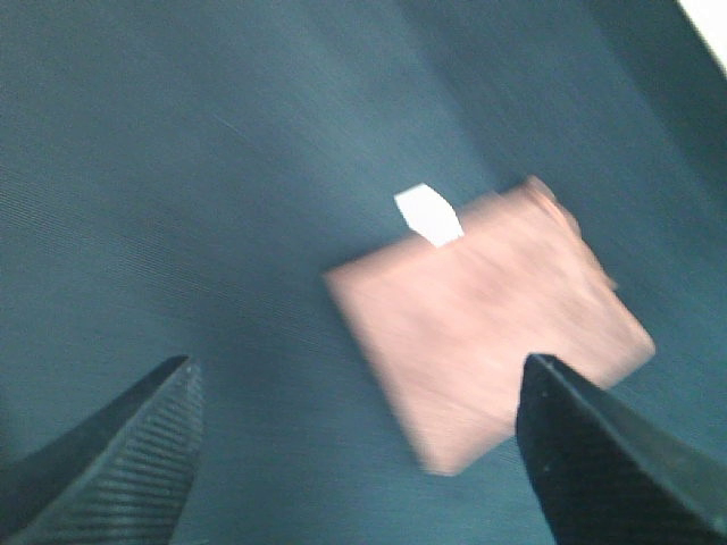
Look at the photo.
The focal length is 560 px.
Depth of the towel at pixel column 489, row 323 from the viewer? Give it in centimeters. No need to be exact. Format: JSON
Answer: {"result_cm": 43}
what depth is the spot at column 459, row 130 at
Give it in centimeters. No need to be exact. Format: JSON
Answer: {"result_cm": 47}
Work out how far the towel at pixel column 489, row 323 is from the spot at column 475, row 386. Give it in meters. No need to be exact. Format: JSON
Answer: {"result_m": 0.05}
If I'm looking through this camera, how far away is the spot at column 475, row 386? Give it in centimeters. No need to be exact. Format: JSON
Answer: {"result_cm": 41}
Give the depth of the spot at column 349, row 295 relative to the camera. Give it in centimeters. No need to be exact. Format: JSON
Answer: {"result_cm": 42}
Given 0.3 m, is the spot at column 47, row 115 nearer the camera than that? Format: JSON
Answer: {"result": false}
